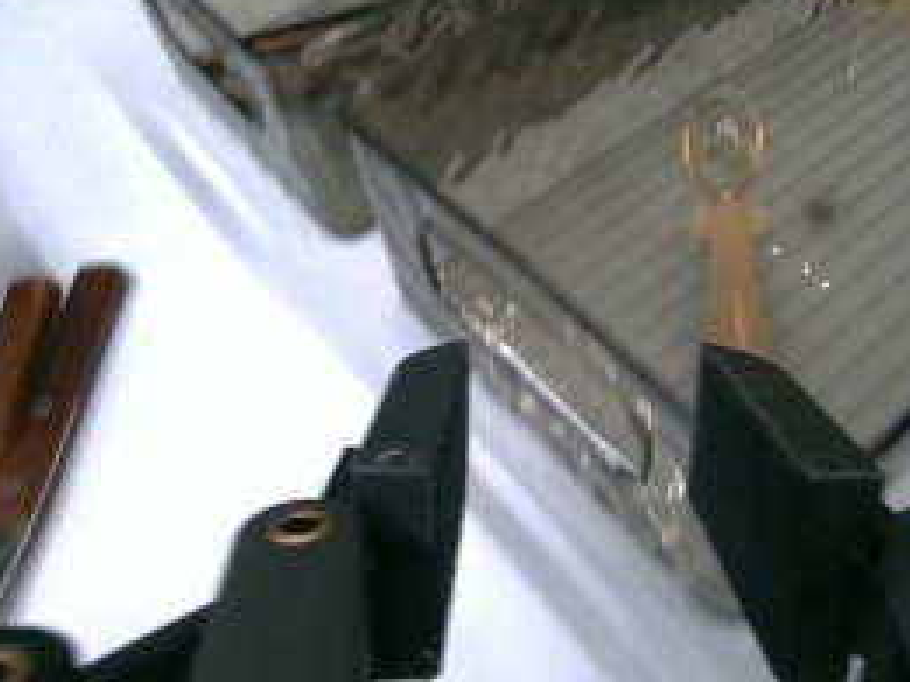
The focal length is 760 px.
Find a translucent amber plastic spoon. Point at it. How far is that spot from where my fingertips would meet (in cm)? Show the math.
Where the fingertips would meet: at (567, 390), depth ≈ 11.2 cm
Translucent amber plastic spoon: at (722, 127), depth ≈ 29.1 cm
Ahead = object depth − fingertip depth = 29.1 − 11.2 = 17.9 cm
Right of the fingertips ≈ 7.4 cm
Down from the fingertips ≈ -9.0 cm
Straight-line distance = √(ahead² + right² + down²) = √(17.9² + 7.4² + (-9.0)²) = 21.4 cm
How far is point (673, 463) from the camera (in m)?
0.153
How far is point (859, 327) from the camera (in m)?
0.233
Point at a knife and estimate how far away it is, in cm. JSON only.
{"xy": [50, 337], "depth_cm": 25.2}
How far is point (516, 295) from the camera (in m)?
0.171
